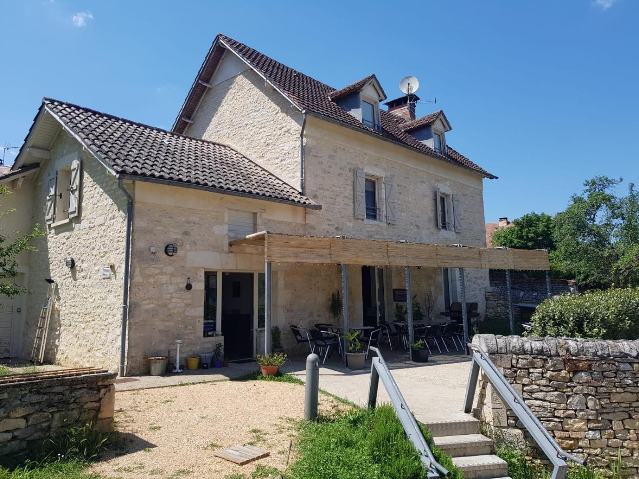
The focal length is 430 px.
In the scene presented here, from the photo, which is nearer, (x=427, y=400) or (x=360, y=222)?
(x=427, y=400)

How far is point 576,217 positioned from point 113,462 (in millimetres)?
16740

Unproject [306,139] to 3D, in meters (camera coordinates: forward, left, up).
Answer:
(11.27, 0.33, 2.61)

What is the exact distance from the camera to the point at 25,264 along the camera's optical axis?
38.0ft

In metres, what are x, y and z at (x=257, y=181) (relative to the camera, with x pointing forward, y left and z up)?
(10.55, 1.52, 1.41)

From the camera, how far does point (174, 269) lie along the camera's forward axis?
28.0 ft

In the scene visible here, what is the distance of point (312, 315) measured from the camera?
10844mm

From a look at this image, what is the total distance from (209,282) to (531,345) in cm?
624

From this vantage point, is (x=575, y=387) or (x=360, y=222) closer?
(x=575, y=387)

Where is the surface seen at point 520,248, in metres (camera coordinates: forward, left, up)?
(24.33, -11.32, -0.48)

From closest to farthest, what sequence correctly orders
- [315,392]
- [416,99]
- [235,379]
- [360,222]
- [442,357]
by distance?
[315,392], [235,379], [442,357], [360,222], [416,99]

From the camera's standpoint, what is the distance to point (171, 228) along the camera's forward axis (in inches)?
338

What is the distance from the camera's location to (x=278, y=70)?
13.6m

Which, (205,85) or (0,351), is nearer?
(0,351)

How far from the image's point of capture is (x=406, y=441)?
433 cm

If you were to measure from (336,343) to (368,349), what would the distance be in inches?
34.1

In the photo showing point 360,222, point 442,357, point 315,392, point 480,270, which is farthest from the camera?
point 480,270

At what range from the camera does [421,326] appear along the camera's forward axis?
11.4 meters

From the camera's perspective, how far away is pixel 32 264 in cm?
1151

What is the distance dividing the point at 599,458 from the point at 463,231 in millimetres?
11230

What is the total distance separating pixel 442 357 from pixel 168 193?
7.17 m

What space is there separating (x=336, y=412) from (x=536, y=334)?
12.0 feet

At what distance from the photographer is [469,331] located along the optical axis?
12.8 m
